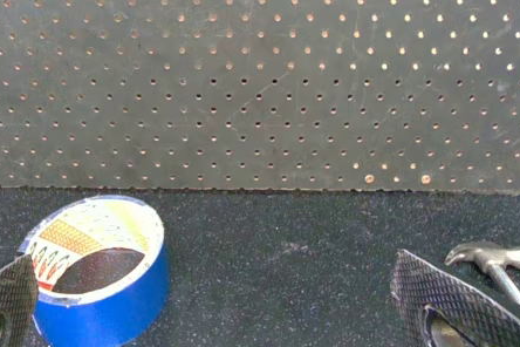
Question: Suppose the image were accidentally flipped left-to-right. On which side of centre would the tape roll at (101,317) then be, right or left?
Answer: Right.

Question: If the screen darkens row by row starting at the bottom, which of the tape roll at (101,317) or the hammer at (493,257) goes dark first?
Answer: The tape roll.

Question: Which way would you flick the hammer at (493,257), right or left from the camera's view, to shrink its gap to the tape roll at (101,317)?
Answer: Left.

